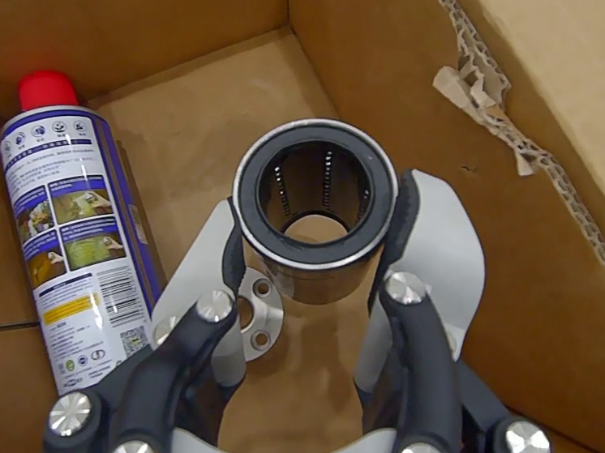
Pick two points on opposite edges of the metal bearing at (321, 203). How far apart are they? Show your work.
Real span ≈ 4.7 cm
Endpoints: (254, 250), (388, 157)
Span in pixels = √((388 − 254)² + (250 − 157)²) = 163 px
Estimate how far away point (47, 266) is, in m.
0.193
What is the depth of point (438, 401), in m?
0.066
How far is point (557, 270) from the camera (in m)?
0.125
